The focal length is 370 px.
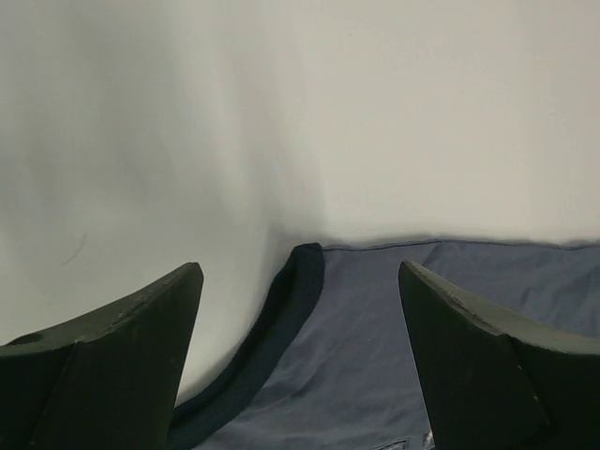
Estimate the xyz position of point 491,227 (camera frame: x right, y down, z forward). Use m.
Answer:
(0.138, -0.001, 0.267)

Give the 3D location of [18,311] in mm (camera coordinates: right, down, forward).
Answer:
(-117, 34, 148)

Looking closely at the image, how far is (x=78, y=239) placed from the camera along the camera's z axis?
0.514 feet

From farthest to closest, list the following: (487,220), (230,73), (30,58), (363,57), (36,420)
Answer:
(487,220) > (363,57) > (230,73) > (30,58) > (36,420)

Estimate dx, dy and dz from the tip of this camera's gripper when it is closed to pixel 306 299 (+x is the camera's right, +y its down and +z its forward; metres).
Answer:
(0.003, 0.020, 0.042)

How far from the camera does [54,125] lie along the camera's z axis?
151mm

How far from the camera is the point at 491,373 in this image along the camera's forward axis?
7.7 centimetres

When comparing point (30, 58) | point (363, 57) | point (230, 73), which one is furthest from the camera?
point (363, 57)

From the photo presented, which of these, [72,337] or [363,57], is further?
[363,57]

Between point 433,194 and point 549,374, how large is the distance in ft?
0.637

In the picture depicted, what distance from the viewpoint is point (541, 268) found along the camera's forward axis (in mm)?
291

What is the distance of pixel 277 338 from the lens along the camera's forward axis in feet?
0.629

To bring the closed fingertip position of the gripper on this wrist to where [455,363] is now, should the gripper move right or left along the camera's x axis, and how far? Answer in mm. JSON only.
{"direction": "right", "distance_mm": 42}

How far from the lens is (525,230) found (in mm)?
284

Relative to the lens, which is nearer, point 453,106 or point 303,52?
point 303,52

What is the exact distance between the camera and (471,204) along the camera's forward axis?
257mm

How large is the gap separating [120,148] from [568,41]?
0.348 metres

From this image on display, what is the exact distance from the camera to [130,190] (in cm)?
16.5

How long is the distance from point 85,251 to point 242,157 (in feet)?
0.275

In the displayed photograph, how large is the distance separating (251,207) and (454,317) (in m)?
0.120

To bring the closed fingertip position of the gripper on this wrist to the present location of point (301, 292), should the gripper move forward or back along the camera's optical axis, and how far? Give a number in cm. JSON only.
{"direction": "forward", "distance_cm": 4.1}

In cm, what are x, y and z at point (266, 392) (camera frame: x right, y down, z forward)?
(-2.0, 8.8, 19.5)

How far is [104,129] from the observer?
6.28 inches

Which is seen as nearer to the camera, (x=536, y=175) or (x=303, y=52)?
(x=303, y=52)

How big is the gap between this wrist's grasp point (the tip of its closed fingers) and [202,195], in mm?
65

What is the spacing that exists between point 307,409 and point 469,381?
141mm

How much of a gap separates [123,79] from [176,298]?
106 mm
